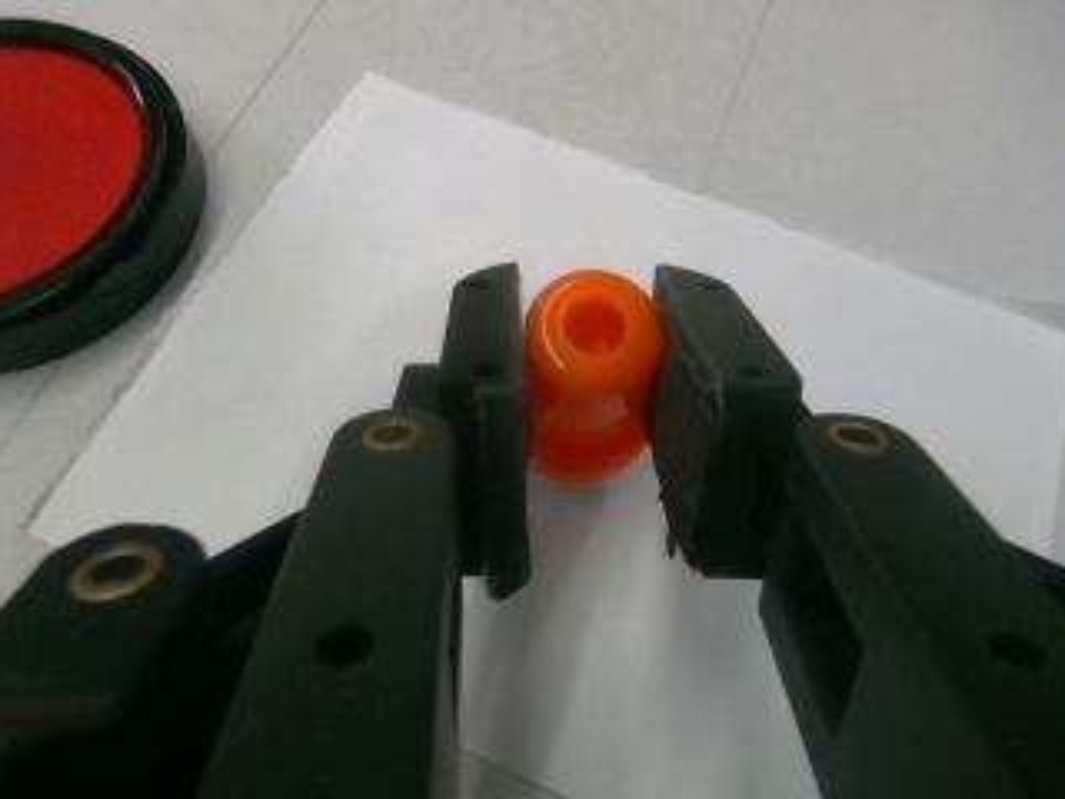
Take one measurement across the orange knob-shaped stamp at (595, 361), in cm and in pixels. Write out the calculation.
True size ~ 3.2 cm
Edges: (595, 271), (595, 481)
Size in the image = 481 - 271 = 210 px
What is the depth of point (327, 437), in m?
0.119
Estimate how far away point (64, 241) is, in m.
0.118
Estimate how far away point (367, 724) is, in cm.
4.6
